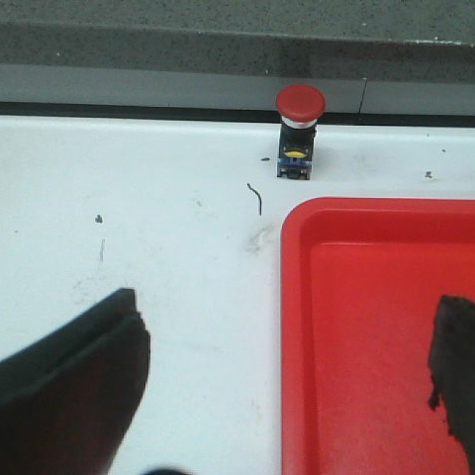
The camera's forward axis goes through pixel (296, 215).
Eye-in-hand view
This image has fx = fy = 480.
Q: Give the 3D coordinates of the red button relative to the camera origin, in cm, with the axis convention x right, y up, z backward.
A: 0.2, 8.7, -37.0
